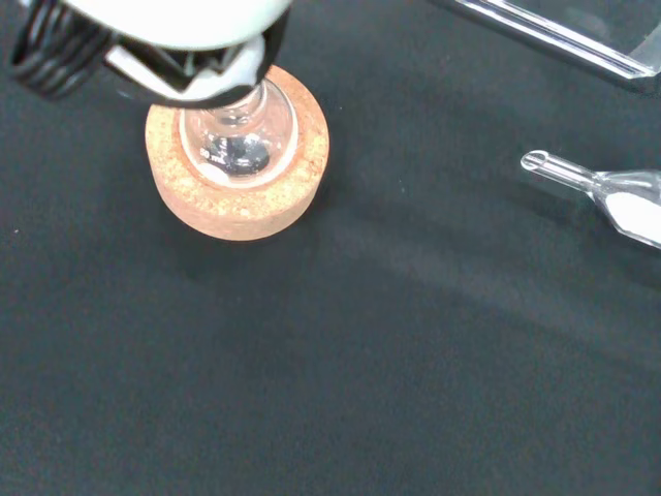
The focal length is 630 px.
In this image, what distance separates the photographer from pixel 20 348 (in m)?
0.259

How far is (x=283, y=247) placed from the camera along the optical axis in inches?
11.60

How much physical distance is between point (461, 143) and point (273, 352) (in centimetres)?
14.7

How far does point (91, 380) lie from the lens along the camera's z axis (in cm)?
26.1

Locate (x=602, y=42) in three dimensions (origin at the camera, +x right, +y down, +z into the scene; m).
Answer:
(0.156, -0.120, 0.369)

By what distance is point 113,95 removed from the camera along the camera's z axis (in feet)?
0.987

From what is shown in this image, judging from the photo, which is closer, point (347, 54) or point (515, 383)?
point (515, 383)

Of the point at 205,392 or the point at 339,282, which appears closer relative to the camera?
the point at 205,392

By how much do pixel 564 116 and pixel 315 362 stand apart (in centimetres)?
19.5

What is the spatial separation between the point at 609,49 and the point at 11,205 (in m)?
0.328

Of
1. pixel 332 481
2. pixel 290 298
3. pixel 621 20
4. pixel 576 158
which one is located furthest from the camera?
pixel 621 20

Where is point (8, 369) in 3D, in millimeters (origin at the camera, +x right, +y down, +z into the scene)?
(-131, 49, 256)

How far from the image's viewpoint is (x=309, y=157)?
0.278m

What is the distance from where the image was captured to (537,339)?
30.5 centimetres

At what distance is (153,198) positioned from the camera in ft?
0.950

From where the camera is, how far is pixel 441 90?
0.339 m

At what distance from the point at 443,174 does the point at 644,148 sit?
12.1cm

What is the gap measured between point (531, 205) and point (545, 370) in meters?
0.085

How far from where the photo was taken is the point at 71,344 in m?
0.264

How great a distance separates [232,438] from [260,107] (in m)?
0.136

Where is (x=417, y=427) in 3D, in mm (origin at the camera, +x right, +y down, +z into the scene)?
(37, 79, 281)

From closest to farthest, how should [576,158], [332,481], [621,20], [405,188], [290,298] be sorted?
1. [332,481]
2. [290,298]
3. [405,188]
4. [576,158]
5. [621,20]

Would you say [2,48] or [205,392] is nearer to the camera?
[205,392]
